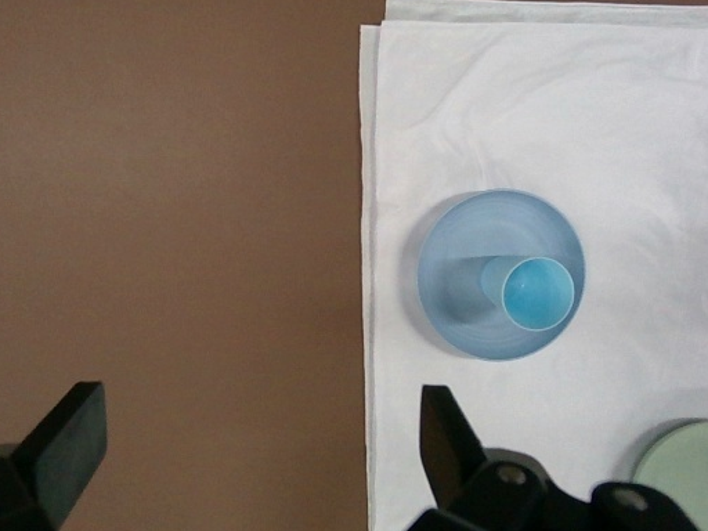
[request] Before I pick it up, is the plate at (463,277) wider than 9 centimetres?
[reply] Yes
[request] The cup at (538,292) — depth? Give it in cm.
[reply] 58.6 centimetres
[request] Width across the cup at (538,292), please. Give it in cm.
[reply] 9.0 centimetres
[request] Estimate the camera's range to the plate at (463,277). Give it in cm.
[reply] 62.5 centimetres
